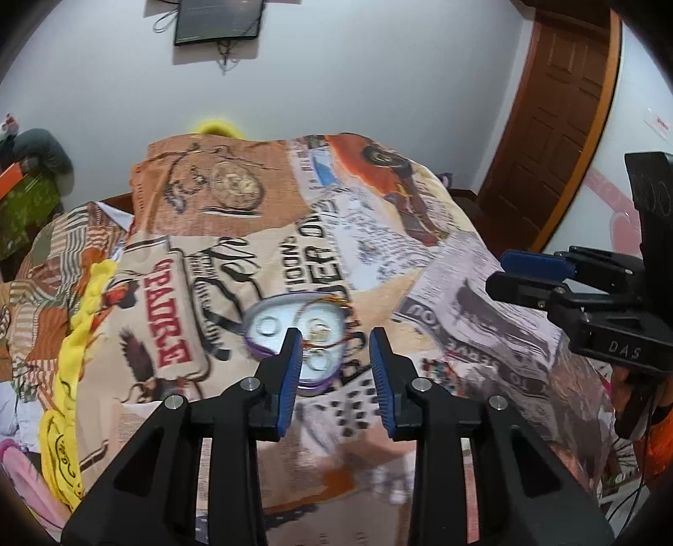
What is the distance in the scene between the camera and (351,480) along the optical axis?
14.1 cm

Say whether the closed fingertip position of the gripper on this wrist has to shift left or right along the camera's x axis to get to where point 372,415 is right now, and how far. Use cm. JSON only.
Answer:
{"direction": "right", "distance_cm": 2.8}

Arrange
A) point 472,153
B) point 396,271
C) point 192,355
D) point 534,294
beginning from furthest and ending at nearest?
point 472,153
point 396,271
point 192,355
point 534,294

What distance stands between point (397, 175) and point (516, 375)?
0.57m

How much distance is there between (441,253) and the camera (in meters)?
0.39

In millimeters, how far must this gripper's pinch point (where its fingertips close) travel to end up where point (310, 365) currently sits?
104

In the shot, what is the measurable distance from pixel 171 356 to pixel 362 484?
20.2cm

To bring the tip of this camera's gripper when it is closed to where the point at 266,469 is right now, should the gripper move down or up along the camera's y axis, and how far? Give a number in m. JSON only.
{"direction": "down", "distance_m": 0.122}

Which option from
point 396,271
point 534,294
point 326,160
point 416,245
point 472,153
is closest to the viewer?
point 534,294

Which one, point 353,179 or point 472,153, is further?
point 472,153

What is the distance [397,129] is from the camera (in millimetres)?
1449

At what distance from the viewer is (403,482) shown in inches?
5.22

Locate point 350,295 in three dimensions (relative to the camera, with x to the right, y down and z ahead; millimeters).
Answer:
(15, 29, 306)

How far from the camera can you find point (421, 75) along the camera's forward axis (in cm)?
119.0

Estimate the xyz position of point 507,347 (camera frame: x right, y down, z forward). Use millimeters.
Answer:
(203, 92, 251)

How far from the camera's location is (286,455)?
0.17 meters

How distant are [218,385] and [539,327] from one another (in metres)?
0.42

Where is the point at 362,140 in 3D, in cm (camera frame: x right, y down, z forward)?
(7.7, -40.2, 72.4)

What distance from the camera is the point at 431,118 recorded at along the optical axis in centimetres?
144.8

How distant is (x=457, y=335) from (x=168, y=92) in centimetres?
144.6

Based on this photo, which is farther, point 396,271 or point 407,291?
point 396,271

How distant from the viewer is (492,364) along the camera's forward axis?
221 millimetres

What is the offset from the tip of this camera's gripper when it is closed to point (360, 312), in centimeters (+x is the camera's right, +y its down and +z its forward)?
(2.7, 1.2, 16.0)

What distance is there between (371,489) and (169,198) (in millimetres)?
519

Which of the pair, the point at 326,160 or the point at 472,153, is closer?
the point at 326,160

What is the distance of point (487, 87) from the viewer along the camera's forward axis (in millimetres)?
1338

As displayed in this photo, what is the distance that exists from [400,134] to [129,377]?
5.728ft
